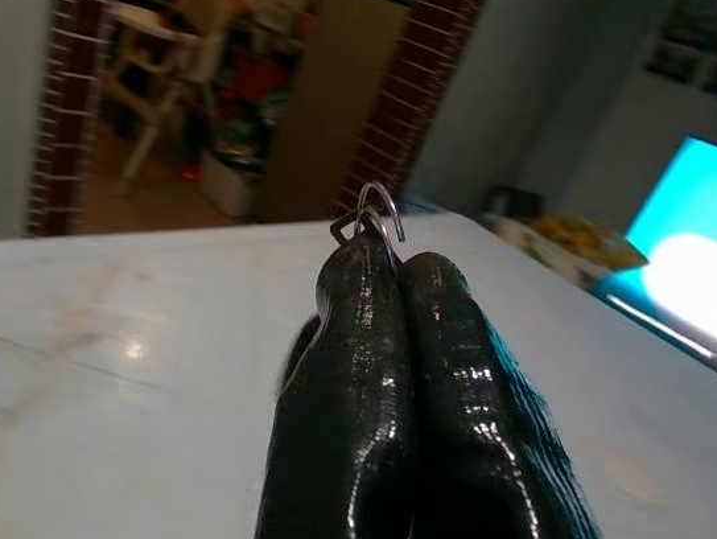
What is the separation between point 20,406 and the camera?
0.263 meters

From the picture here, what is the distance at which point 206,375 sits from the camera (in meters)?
0.329

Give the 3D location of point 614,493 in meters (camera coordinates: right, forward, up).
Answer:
(0.176, 0.371, -0.154)

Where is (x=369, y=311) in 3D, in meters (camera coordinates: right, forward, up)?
(0.001, 0.070, -0.005)

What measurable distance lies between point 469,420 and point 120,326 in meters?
0.327

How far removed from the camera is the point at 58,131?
29.64 inches

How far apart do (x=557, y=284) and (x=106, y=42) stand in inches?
29.50

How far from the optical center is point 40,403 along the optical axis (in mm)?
268

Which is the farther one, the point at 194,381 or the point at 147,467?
the point at 194,381

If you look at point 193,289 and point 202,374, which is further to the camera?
point 193,289

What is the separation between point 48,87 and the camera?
2.397ft

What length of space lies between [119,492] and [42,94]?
68.8 centimetres

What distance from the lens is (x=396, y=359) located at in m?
0.064

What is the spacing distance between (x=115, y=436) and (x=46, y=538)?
59mm

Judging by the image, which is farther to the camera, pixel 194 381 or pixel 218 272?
pixel 218 272

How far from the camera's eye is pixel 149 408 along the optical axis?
0.290 metres

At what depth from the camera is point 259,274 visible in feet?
1.525

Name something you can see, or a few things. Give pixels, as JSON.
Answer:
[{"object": "keys", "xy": [374, 213]}]
